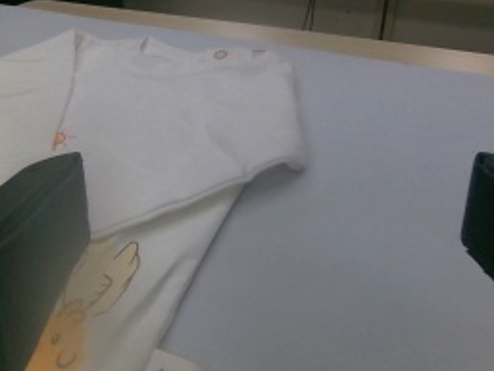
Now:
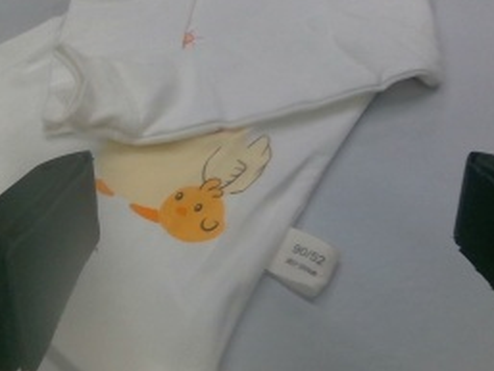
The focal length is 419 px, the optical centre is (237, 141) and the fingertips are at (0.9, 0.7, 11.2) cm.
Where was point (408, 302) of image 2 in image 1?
out of view
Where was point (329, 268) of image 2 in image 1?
out of view
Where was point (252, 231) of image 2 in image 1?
[114, 359]
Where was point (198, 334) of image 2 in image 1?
out of view
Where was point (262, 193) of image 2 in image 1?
[127, 310]
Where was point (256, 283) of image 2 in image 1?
out of view
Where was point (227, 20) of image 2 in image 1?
[102, 115]
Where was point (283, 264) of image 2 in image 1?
out of view
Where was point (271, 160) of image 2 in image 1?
[139, 269]
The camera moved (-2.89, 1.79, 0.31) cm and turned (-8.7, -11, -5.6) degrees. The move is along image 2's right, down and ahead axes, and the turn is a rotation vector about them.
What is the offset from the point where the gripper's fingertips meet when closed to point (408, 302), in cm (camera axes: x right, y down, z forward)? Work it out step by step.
In image 1: out of view, so can't triangulate
Depth by eye ≈ 15.3 cm
Right of the camera = (x − centre x) × depth ÷ focal length = (408 − 237) × 15.3 ÷ 419 = 6.2 cm
Down from the camera = (y − centre y) × depth ÷ focal length = (302 − 141) × 15.3 ÷ 419 = 5.9 cm
Offset = (right, down, depth) − fingertips = (6.2, 5.9, 15.3) − (0.9, 0.7, 11.2) = (5.3, 5.2, 4.1) cm
Between the fingers? no
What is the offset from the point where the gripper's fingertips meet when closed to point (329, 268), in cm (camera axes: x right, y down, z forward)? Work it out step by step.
In image 1: out of view, so can't triangulate
Depth by eye ≈ 16.2 cm
Right of the camera = (x − centre x) × depth ÷ focal length = (329 − 237) × 16.2 ÷ 419 = 3.6 cm
Down from the camera = (y − centre y) × depth ÷ focal length = (268 − 141) × 16.2 ÷ 419 = 4.9 cm
Offset = (right, down, depth) − fingertips = (3.6, 4.9, 16.2) − (0.9, 0.7, 11.2) = (2.7, 4.2, 5.0) cm
Between the fingers? no
